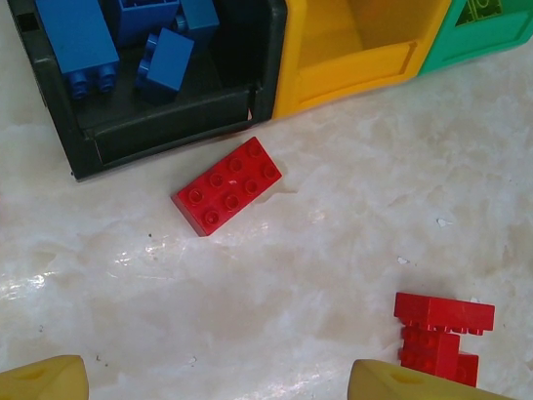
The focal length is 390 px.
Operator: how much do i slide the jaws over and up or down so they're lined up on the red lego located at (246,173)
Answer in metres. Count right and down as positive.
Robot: +0.017, -0.003
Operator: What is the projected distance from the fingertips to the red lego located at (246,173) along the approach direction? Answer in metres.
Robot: 0.163
